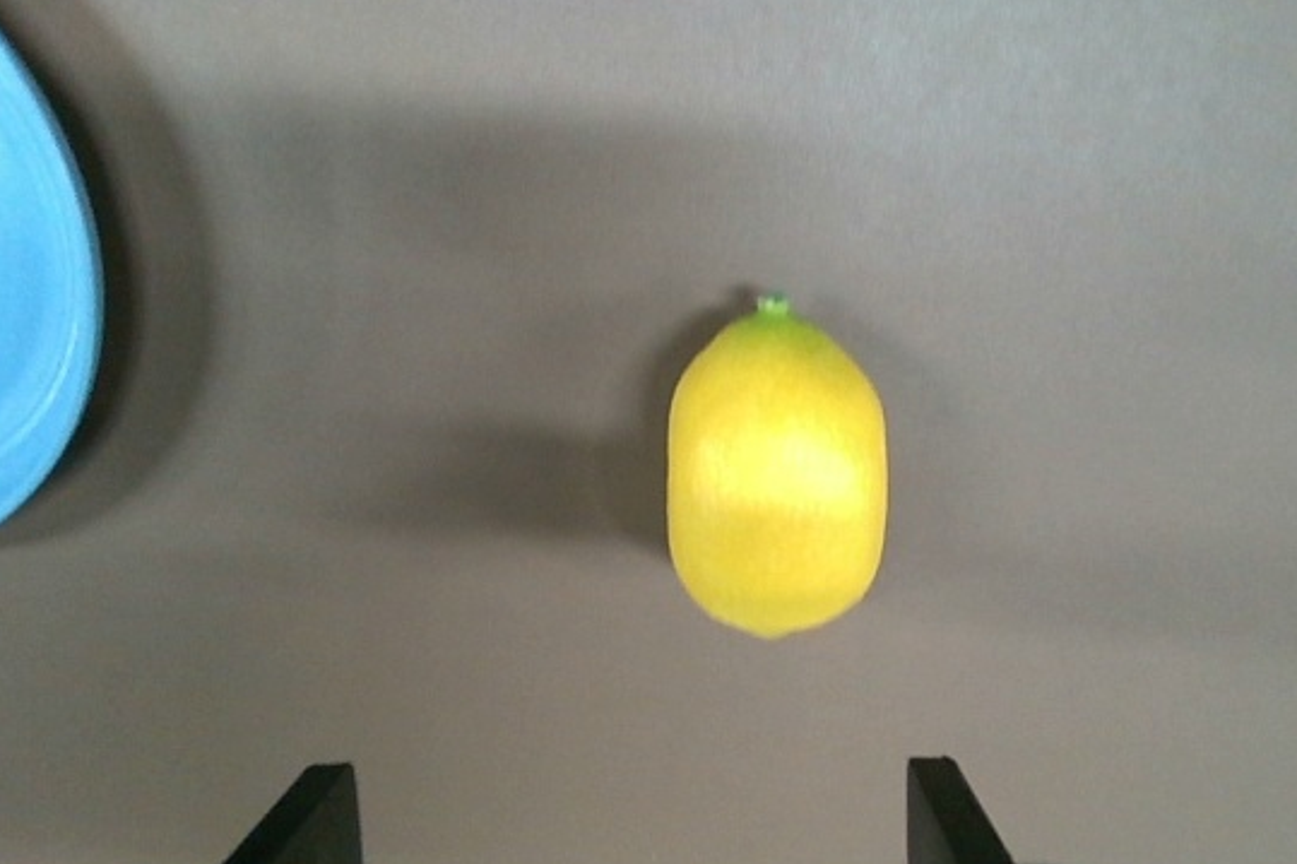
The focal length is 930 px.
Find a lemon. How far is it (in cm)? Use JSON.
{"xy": [778, 451], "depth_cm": 21.7}
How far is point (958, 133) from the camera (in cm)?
24.8
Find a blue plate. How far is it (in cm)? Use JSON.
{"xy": [8, 234], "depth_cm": 25.8}
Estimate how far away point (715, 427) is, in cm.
22.3
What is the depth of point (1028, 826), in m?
0.32
